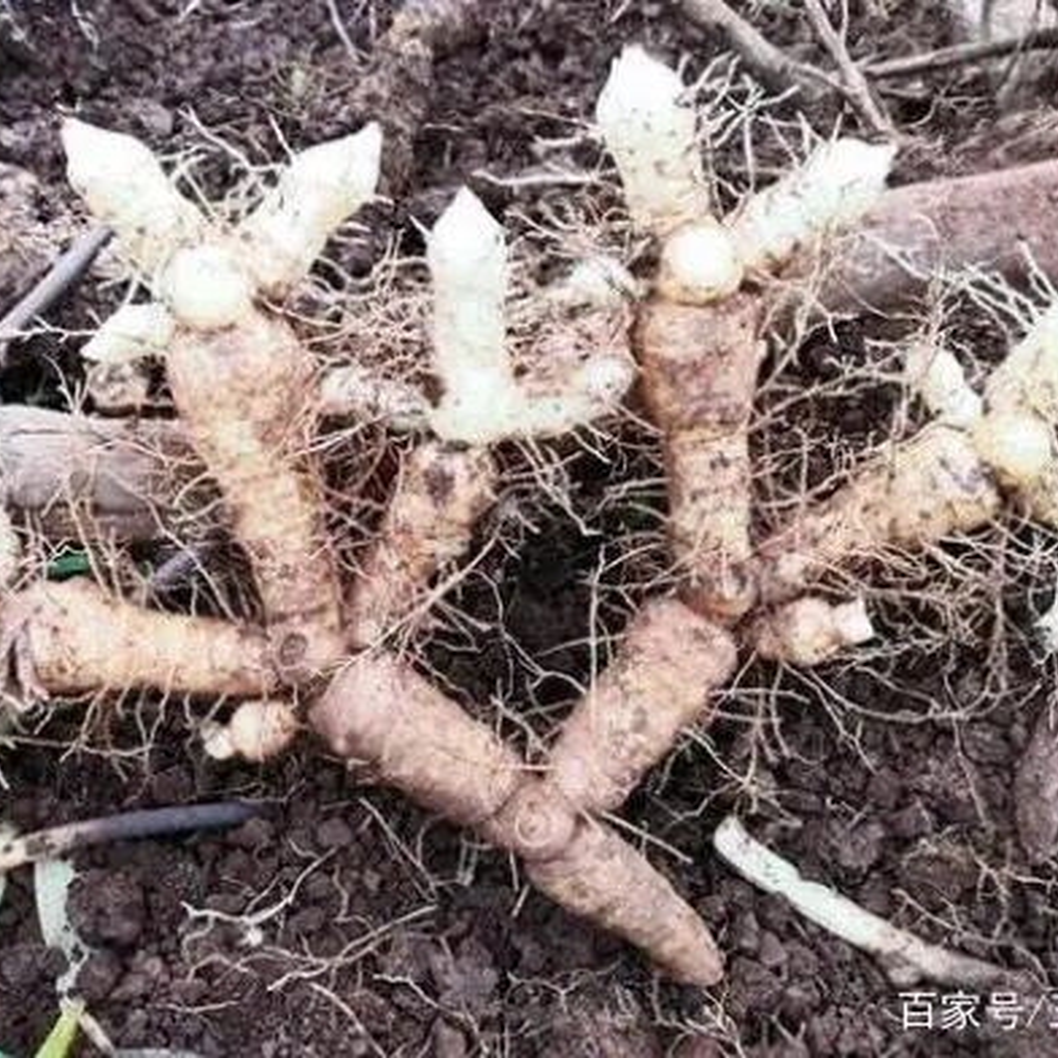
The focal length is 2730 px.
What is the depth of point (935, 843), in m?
0.66
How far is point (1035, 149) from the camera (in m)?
0.71
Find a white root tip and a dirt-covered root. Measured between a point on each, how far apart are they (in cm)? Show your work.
White root tip: at (470, 319), depth ≈ 59.9 cm
Dirt-covered root: at (506, 808), depth ≈ 63.7 cm
Gap across the image ≈ 11.1 cm
Depth gap = 63.7 - 59.9 = 3.8 cm
Total distance = √(gap across the image² + depth gap²) = √(11.1² + 3.8²) = 11.7 cm
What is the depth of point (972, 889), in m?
0.66
